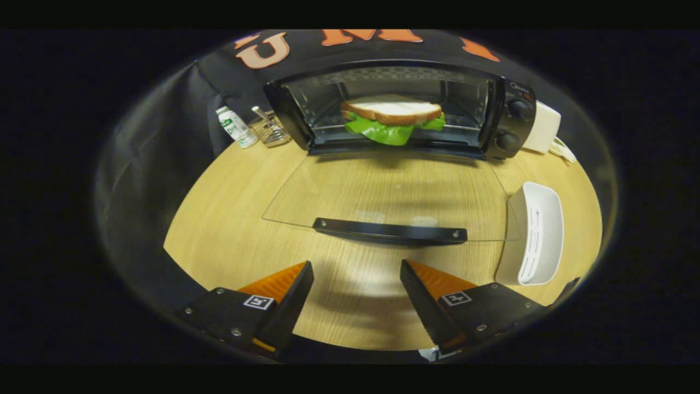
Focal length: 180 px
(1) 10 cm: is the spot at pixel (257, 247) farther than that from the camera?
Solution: yep
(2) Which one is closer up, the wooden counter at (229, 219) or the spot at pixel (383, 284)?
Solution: the spot at pixel (383, 284)
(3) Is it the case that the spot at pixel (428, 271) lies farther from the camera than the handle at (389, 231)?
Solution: nope
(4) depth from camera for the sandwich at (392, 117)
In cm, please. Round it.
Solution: 20 cm
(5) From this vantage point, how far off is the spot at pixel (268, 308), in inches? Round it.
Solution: 3 in
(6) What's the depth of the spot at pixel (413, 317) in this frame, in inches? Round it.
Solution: 6 in
